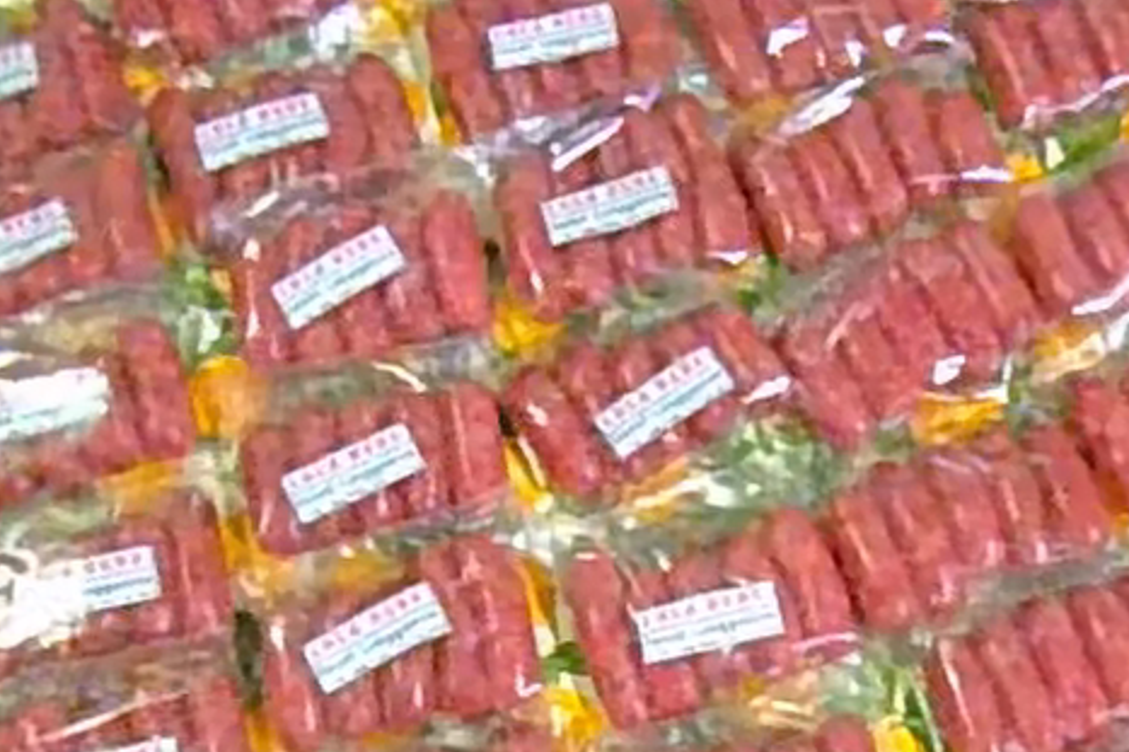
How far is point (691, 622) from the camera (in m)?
0.784
